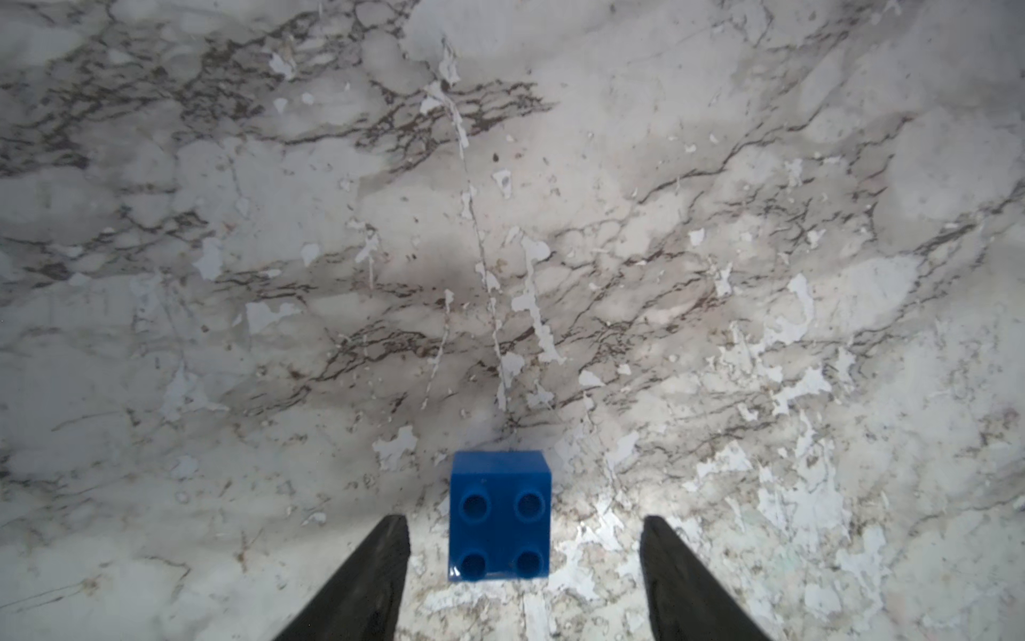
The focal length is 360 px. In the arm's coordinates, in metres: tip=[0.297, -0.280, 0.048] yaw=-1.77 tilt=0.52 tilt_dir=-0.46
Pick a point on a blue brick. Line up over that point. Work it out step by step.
Blue brick: at (499, 510)
Where the gripper would land: (511, 505)
Error right in the picture ≈ -0.003 m
Error up in the picture ≈ -0.002 m
Picture right, in the arm's axes = (cos(yaw), sin(yaw)) = (cos(-1.77), sin(-1.77)) = (-0.198, -0.980)
Picture up, in the arm's axes = (-sin(yaw), cos(yaw)) = (0.980, -0.198)
Move = error right · picture right + error up · picture up = -0.003 · (-0.198, -0.980) + (-0.002) · (0.980, -0.198) = (-0.001, 0.003) m
Goal = tip + move = (0.297, -0.280) + (-0.001, 0.003) = (0.296, -0.277) m
Length of the move = √((-0.001)² + 0.003²) = 0.003 m
Already lined up (within 0.02 m)? 0.003 < 0.02, so yes
